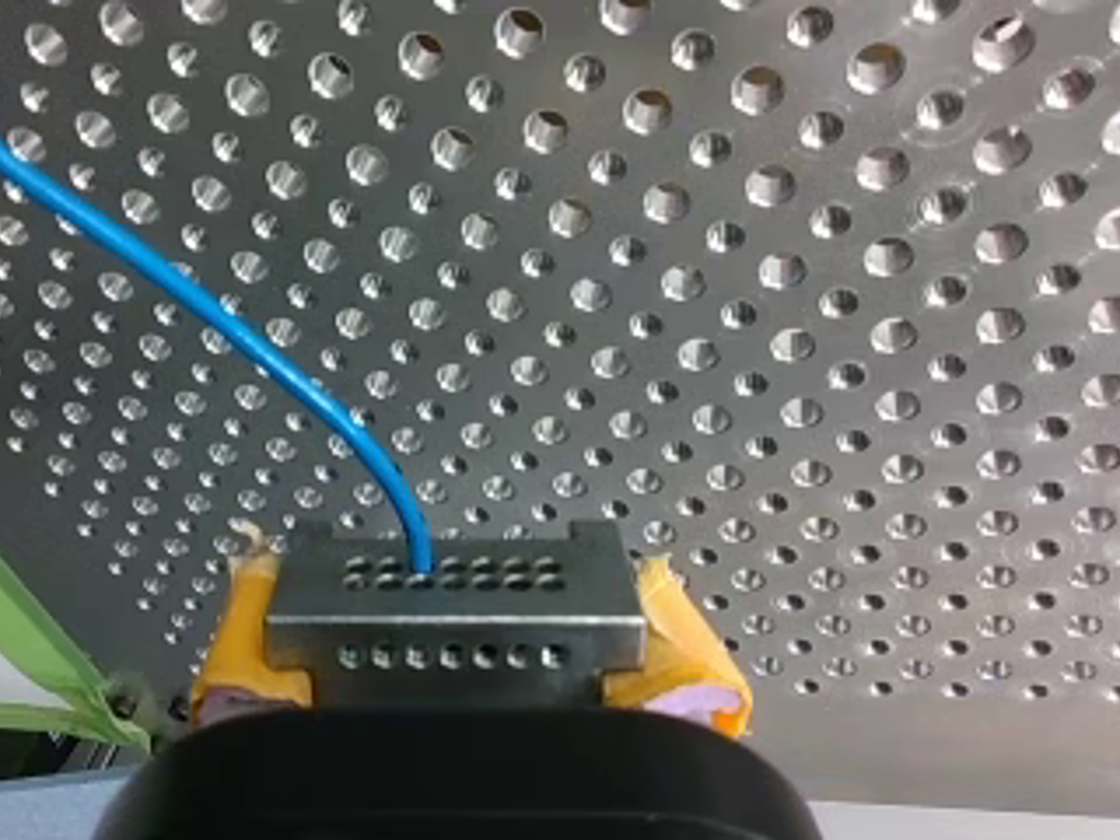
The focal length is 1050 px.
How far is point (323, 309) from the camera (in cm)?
25.9
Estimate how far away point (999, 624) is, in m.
0.281
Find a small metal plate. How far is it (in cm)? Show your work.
Location: (498, 631)
Endpoints: (271, 614), (638, 614)
Size in the image = 638 - 271 = 367 px
Real size ≈ 3.9 cm
Distance = focal length · real size / size in the image = 1050 · 3.9 / 367 = 11.2 cm
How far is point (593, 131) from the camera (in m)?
0.208
